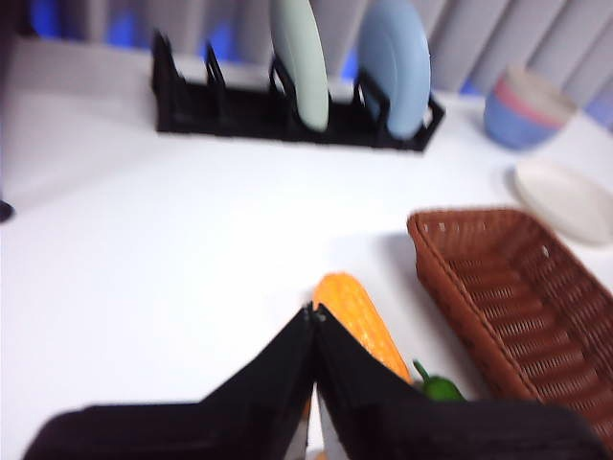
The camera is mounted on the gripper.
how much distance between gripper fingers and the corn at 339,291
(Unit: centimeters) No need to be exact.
23 cm
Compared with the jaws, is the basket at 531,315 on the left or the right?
right
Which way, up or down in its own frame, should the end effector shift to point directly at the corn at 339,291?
down
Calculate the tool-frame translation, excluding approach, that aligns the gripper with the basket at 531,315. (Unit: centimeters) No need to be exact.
22 cm right, 17 cm down
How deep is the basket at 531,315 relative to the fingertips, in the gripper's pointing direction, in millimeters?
278 mm
